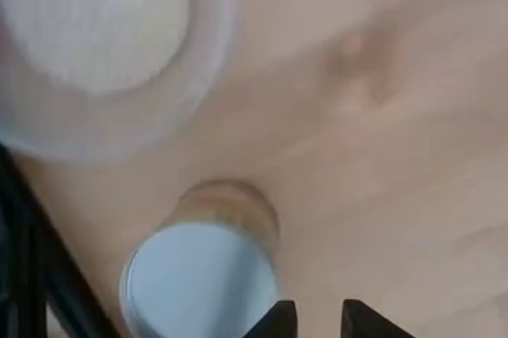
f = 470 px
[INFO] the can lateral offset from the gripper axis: 1.7 inches to the left
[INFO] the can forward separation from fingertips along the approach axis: 3.2 inches
